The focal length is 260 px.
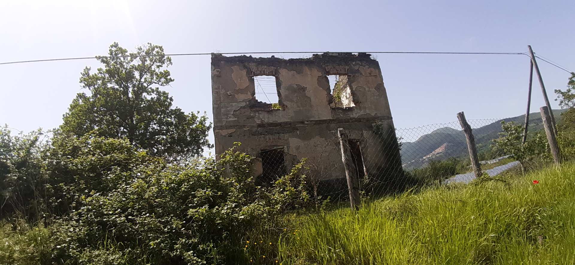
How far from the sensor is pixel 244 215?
318 cm

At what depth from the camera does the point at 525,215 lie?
305cm

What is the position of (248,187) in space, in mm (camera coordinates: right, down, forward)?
(-669, 941, 4418)

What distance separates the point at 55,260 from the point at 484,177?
568cm

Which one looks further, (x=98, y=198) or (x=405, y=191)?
(x=405, y=191)

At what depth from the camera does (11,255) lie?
8.77 feet

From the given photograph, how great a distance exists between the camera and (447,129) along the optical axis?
4957mm

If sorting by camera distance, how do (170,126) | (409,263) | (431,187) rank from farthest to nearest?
(170,126) > (431,187) > (409,263)

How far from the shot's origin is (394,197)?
13.9 feet

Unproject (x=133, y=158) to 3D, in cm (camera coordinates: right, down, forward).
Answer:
(-319, 53, 539)

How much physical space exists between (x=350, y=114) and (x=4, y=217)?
996 centimetres

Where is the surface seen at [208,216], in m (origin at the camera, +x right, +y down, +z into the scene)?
(-0.95, 1.01, 3.13)

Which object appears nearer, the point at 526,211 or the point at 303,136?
the point at 526,211

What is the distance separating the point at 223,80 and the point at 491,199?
9.10 m

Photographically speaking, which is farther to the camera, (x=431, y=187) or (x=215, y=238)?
(x=431, y=187)

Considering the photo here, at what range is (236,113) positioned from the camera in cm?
987

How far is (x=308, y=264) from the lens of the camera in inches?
106

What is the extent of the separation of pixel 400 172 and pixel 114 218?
9.14 m

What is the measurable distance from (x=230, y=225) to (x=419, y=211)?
7.70ft

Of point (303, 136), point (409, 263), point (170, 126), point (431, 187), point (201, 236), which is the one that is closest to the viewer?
point (409, 263)

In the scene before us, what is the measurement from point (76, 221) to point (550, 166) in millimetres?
7524

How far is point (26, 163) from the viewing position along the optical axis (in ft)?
13.6

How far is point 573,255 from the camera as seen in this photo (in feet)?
7.06
